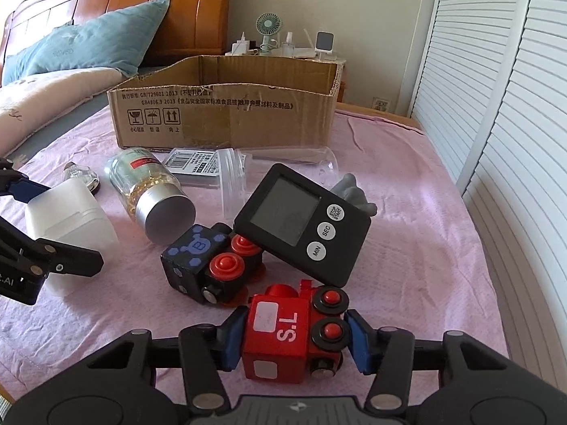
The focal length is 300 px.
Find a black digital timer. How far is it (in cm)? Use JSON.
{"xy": [302, 230], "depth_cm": 16.4}
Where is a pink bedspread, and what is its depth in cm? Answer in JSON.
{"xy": [409, 210], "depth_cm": 26.4}
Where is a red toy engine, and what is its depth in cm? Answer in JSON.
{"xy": [294, 337], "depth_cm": 11.9}
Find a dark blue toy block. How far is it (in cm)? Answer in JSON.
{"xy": [205, 262], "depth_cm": 16.1}
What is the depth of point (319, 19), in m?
1.026
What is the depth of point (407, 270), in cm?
20.7
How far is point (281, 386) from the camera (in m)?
0.140
